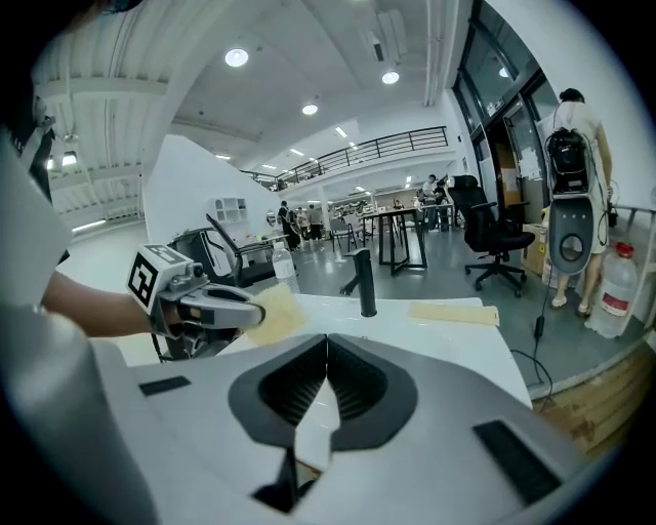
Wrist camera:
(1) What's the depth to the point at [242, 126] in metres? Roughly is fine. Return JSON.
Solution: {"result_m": 4.9}
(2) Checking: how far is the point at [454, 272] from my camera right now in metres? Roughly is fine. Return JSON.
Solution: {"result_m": 1.5}
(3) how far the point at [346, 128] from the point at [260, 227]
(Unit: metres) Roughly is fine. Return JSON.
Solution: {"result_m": 5.2}
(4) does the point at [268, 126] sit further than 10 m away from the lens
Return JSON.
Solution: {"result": false}
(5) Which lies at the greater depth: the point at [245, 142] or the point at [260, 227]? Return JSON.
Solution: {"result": "point at [245, 142]"}
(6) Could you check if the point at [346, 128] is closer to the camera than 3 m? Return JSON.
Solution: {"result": false}
